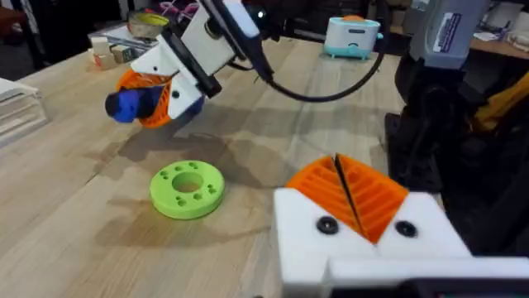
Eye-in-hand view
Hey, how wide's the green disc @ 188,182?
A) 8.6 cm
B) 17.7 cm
A)
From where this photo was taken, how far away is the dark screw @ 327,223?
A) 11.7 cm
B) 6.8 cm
A)
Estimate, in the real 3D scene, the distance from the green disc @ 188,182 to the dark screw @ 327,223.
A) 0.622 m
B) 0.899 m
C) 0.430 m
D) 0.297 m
D)
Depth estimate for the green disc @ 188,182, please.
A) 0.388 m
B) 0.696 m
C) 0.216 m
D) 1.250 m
A)
